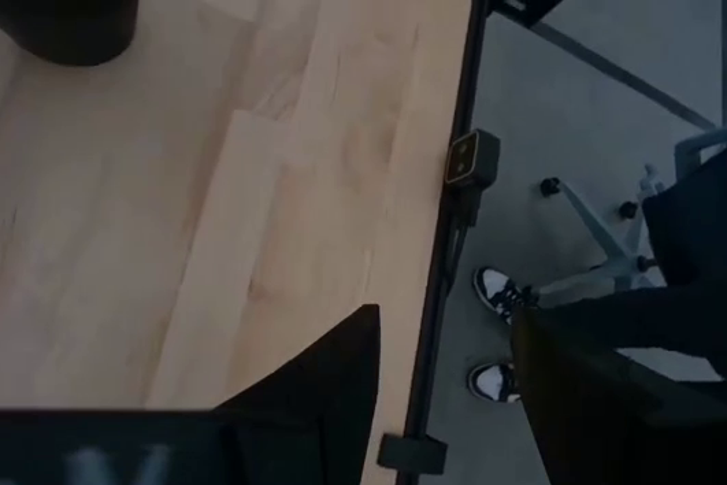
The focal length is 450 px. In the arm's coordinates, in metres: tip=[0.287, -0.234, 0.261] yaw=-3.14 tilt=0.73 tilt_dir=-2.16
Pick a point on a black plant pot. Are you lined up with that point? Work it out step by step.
Black plant pot: at (74, 32)
Spot straight below the gripper: (266, 348)
Gap right in the image ≈ -0.135 m
Gap up in the image ≈ 0.177 m
Image right, in the arm's axes = (cos(yaw), sin(yaw)) = (cos(-3.14), sin(-3.14)) = (-1.000, -0.002)
Image up, in the arm's axes = (-sin(yaw), cos(yaw)) = (0.002, -1.000)
Move = gap right * image right + gap up * image up = -0.135 * (-1.000, -0.002) + 0.177 * (0.002, -1.000) = (0.135, -0.177) m
New position = tip + move = (0.287, -0.234) + (0.135, -0.177) = (0.422, -0.411) m
Length of the move = sqrt(0.135^2 + (-0.177)^2) = 0.223 m
Lined up (within 0.02 m)? 0.223 >= 0.02, so no
